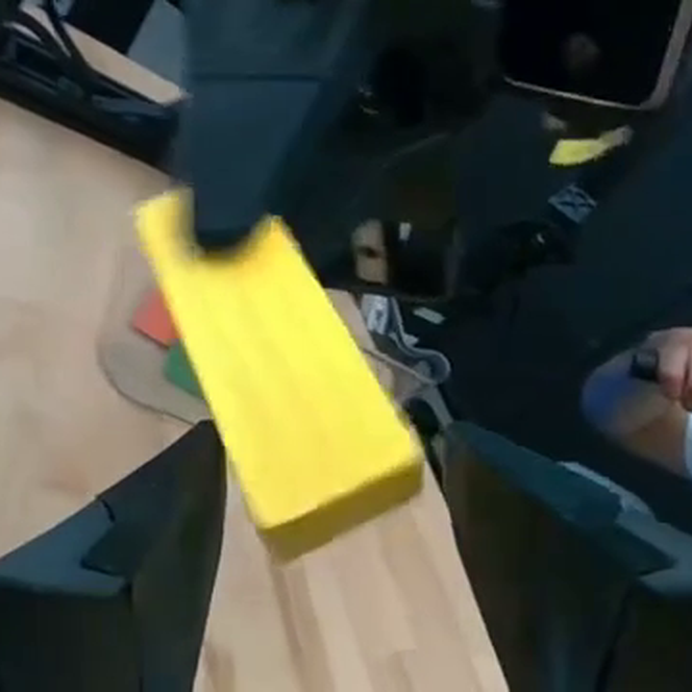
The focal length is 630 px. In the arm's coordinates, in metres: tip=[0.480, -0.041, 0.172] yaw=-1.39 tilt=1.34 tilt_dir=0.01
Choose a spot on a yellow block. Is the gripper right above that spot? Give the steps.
Yellow block: at (320, 443)
Going straight down, the gripper lands: below the image
Error right in the image ≈ -0.014 m
Error up in the image ≈ -0.015 m, ignoring height (the point only appears above the landing spot because of the viewpoint)
Image right, in the arm's axes = (cos(yaw), sin(yaw)) = (cos(-1.39), sin(-1.39)) = (0.180, -0.984)
Image up, in the arm's axes = (-sin(yaw), cos(yaw)) = (0.984, 0.180)
Move = error right * image right + error up * image up = -0.014 * (0.180, -0.984) + (-0.015) * (0.984, 0.180) = (-0.017, 0.011) m
New position = tip + move = (0.480, -0.041) + (-0.017, 0.011) = (0.463, -0.030) m
Distance to move = sqrt((-0.017)^2 + 0.011^2) = 0.02025 m
Lined up (within 0.02 m)? 0.02025 >= 0.02, so no
